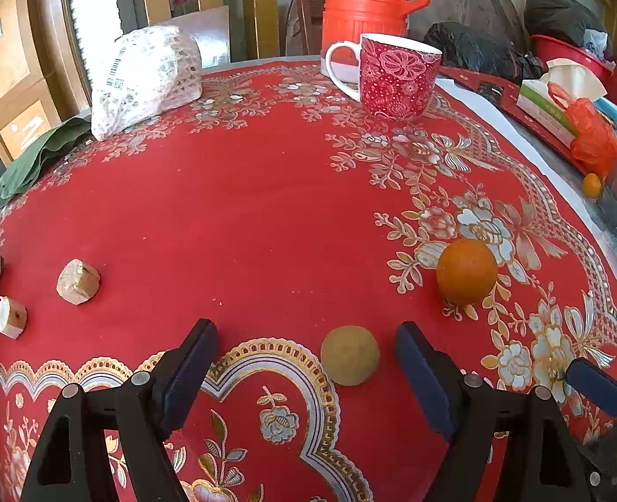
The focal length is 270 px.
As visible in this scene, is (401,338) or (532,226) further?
(532,226)

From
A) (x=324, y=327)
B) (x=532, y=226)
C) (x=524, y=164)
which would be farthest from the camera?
(x=524, y=164)

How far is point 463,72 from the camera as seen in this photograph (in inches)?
17.52

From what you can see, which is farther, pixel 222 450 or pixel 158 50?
pixel 158 50

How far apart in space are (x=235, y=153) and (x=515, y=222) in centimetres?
23.9

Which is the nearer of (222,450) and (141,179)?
(222,450)

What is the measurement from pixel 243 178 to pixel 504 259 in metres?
0.20

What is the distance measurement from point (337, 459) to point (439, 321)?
0.275 feet

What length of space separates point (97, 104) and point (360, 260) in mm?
344

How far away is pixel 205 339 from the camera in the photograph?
9.7cm

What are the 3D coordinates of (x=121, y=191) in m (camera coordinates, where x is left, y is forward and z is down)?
(0.160, 0.188, -0.052)

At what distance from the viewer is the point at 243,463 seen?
8.5cm

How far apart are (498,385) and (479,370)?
15 millimetres

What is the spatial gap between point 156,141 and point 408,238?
258 millimetres

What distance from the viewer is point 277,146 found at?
21.7cm

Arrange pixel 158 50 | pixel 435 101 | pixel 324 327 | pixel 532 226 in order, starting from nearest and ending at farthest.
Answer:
1. pixel 324 327
2. pixel 532 226
3. pixel 158 50
4. pixel 435 101

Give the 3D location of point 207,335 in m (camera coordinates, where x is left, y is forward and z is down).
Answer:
(0.041, 0.100, 0.034)

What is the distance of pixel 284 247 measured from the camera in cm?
15.3

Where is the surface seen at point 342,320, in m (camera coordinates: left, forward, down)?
(-0.016, 0.127, 0.033)

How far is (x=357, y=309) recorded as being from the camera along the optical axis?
13.0 centimetres

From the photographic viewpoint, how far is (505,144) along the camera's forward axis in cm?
25.4

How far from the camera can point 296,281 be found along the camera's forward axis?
0.14 m

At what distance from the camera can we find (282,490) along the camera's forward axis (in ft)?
0.26
